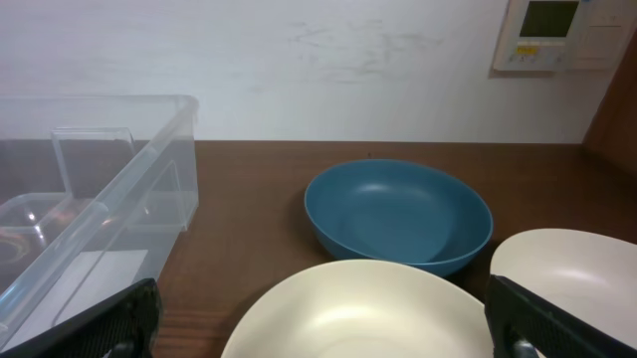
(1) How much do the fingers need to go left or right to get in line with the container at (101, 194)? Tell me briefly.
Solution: Estimate: 0.140 m to the left.
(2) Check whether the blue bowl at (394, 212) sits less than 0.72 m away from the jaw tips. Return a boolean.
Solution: true
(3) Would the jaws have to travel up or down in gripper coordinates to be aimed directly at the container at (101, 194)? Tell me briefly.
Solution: You'd move down.
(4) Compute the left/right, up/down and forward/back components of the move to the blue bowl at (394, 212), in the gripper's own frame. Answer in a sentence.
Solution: Move the gripper 0.100 m to the right, 0.142 m down and 0.290 m forward.
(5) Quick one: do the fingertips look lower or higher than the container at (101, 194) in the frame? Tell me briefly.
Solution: In the frame, the fingertips appear lower than the container at (101, 194).
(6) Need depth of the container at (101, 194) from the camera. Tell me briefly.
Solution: Roughly 0.209 m from the viewpoint.
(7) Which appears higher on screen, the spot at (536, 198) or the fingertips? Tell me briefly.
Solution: In the shot, the spot at (536, 198) appears higher than the fingertips.
